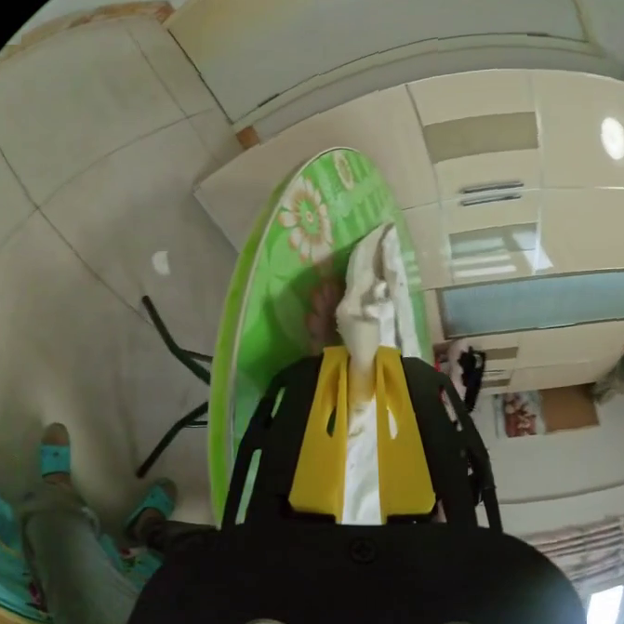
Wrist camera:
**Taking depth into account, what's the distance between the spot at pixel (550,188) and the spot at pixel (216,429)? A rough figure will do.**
Roughly 54 in in a straight line.

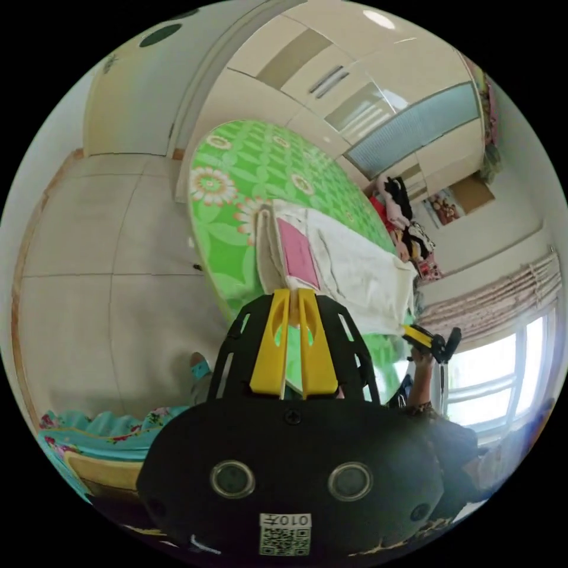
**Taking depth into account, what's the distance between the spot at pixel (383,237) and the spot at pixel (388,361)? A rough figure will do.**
Roughly 29 in in a straight line.

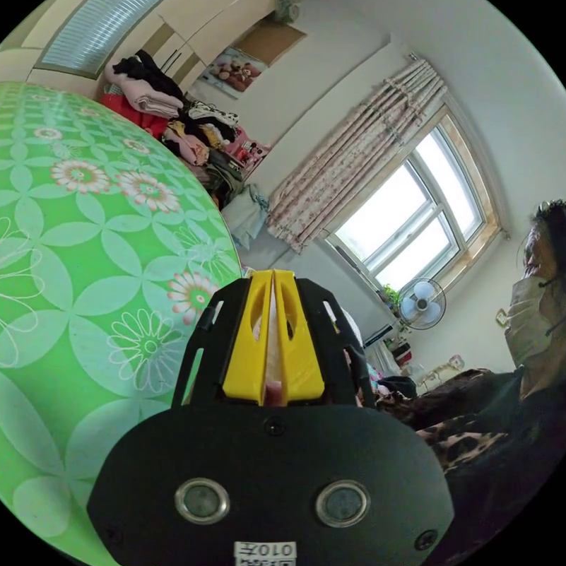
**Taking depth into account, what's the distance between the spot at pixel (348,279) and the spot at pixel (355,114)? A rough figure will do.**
Roughly 74 in in a straight line.

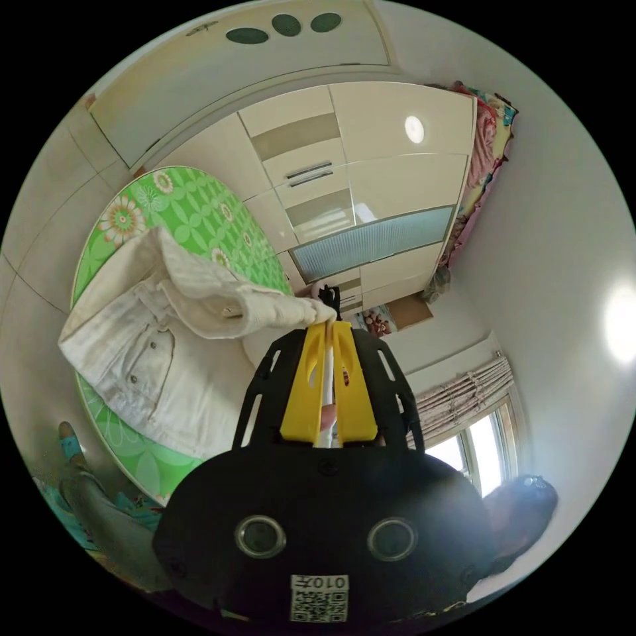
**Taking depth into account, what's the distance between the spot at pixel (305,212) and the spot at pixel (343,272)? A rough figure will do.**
Roughly 32 in in a straight line.

